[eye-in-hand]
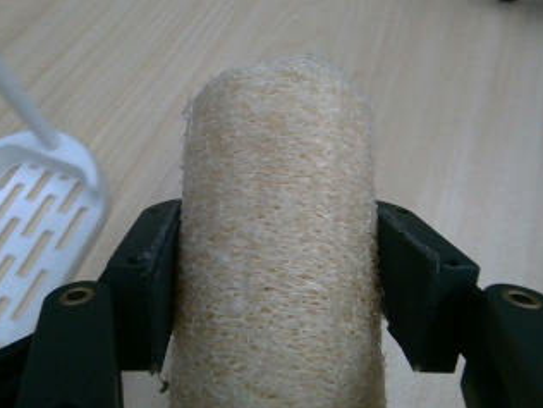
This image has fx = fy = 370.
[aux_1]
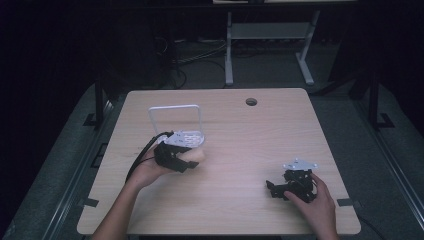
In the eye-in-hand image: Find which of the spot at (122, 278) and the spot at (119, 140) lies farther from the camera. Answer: the spot at (119, 140)
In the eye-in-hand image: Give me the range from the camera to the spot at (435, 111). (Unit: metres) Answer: 0.21 m
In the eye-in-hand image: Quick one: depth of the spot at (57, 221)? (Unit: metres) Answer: 0.16 m
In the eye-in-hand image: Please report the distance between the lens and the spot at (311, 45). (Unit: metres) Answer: 0.22 m
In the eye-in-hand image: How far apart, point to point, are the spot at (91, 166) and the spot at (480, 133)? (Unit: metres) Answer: 0.19 m
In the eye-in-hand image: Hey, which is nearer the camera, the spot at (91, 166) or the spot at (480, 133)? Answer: the spot at (91, 166)
